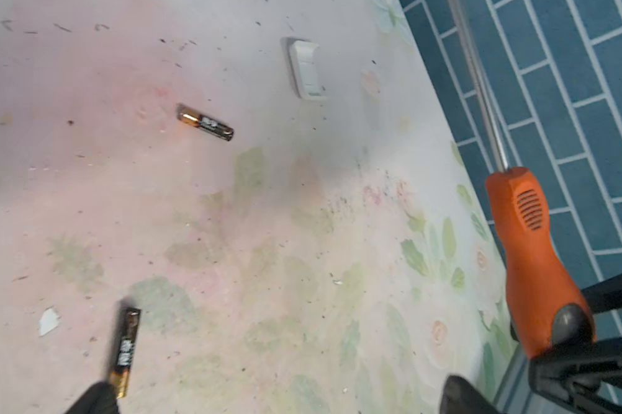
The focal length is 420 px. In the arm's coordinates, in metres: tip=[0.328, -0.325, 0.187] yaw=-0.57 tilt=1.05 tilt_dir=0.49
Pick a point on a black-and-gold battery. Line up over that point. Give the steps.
Black-and-gold battery: at (127, 336)
Going straight down, the gripper lands at: (51, 371)
Error right in the image ~ 0.034 m
Error up in the image ~ 0.015 m
Image right, in the arm's axes = (cos(yaw), sin(yaw)) = (cos(-0.57), sin(-0.57)) = (0.842, -0.540)
Image up, in the arm's axes = (-sin(yaw), cos(yaw)) = (0.540, 0.842)
Move = error right * image right + error up * image up = 0.034 * (0.842, -0.540) + 0.015 * (0.540, 0.842) = (0.037, -0.006) m
New position = tip + move = (0.328, -0.325) + (0.037, -0.006) = (0.365, -0.331) m
Distance to move = sqrt(0.037**2 + (-0.006)**2) = 0.037 m
Lined up already (within 0.02 m)? 0.037 >= 0.02, so no
